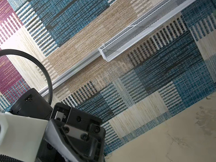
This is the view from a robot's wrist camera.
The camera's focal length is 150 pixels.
measured distance the surface at column 188, row 128 to the surface at column 138, row 142	18.6 cm
3D distance between the surface at column 90, row 31 and the surface at column 11, row 82	40.9 cm
depth to the surface at column 199, row 84	77.2 cm
the surface at column 138, row 142 depth (from camera)	67.8 cm
line length the surface at column 199, row 84 to the surface at column 98, row 42	47.2 cm
camera-to-surface at column 199, row 84 distance	77.2 cm
the surface at column 98, row 42 z-depth	64.8 cm
